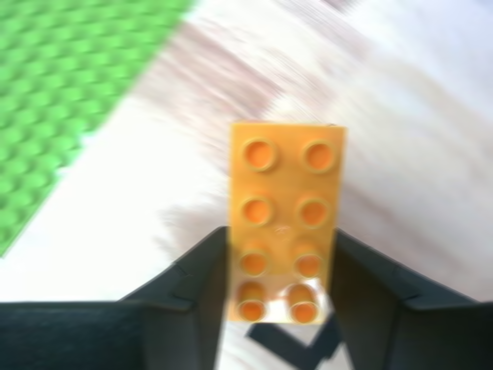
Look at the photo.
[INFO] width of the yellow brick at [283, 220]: 1.3 inches.
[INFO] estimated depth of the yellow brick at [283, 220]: 3.6 inches.
